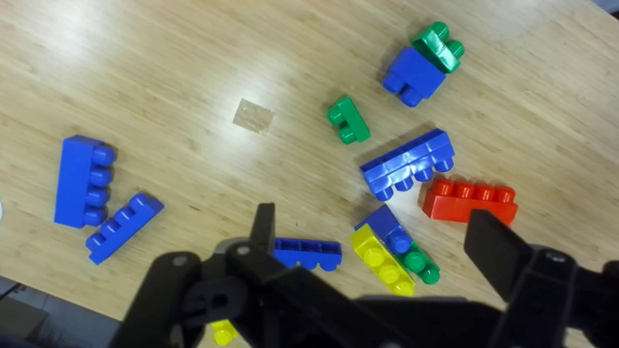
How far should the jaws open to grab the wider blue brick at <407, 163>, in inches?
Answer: about 2 in
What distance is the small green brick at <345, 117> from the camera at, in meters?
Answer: about 0.47 m
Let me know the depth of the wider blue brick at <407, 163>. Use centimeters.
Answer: about 50 cm
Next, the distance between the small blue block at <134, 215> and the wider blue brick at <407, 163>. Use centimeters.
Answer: about 39 cm
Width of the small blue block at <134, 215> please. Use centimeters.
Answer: about 4 cm
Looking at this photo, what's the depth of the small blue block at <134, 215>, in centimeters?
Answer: about 51 cm
